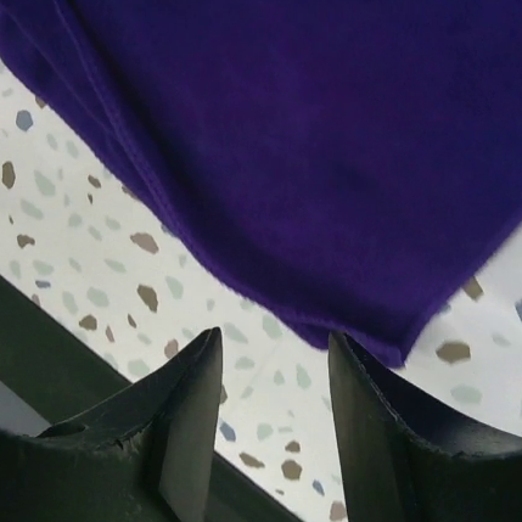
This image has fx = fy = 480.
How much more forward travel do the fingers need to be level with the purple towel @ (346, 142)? ~10.0 cm
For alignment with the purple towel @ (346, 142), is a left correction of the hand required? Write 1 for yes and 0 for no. 0
